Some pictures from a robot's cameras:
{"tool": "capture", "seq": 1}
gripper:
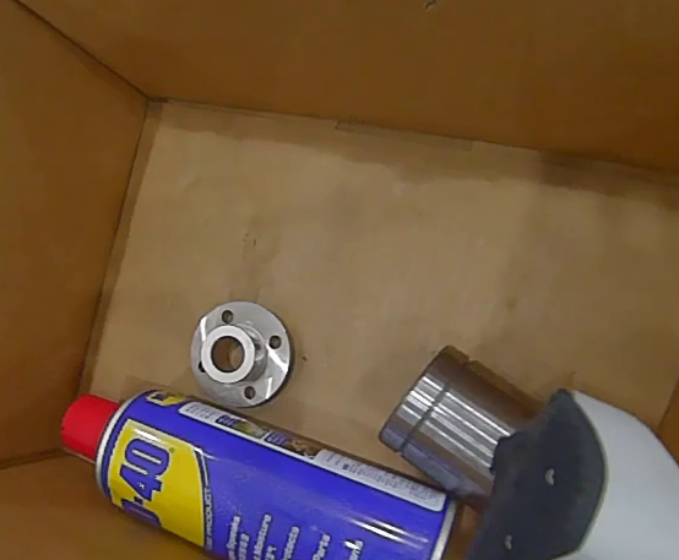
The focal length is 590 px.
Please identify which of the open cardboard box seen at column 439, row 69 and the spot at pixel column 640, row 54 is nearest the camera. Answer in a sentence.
The spot at pixel column 640, row 54 is the nearer one.

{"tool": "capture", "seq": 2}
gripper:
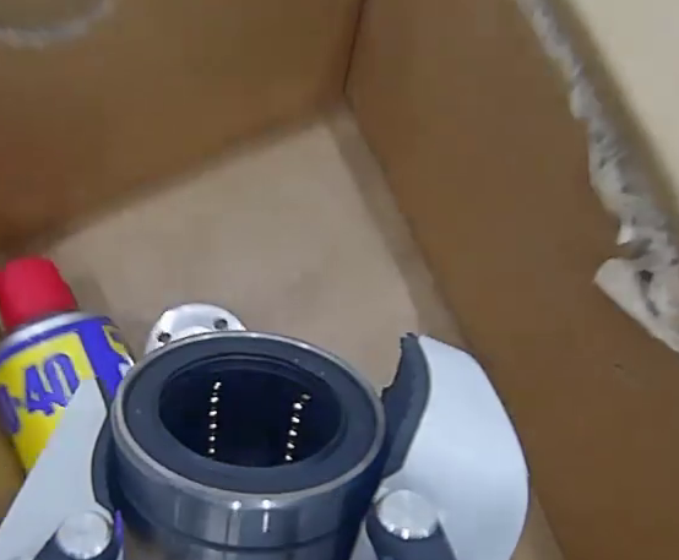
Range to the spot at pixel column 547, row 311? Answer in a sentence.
I'd say 22 centimetres.

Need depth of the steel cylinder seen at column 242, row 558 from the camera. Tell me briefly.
Somewhere near 9 centimetres.

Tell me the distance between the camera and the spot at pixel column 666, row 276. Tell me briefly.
Around 16 centimetres.

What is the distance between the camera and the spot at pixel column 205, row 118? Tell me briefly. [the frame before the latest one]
Maybe 33 centimetres.

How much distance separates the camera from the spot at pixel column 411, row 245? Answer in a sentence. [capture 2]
It's about 31 centimetres away.

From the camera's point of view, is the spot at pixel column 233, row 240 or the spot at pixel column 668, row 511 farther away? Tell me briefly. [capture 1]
The spot at pixel column 233, row 240, I'd say.

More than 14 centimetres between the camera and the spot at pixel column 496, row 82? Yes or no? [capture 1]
Yes.

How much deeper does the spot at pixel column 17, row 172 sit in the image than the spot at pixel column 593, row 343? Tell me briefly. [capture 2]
About 4 centimetres further away.

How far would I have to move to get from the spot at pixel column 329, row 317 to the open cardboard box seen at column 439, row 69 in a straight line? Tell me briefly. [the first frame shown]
Estimated: 12 centimetres.

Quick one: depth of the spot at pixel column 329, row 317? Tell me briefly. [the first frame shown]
Around 30 centimetres.

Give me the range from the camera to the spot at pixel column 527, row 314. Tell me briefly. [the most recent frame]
Depth: 23 centimetres.

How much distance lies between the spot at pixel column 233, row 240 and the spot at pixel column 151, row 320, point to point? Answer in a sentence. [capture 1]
The distance is about 7 centimetres.

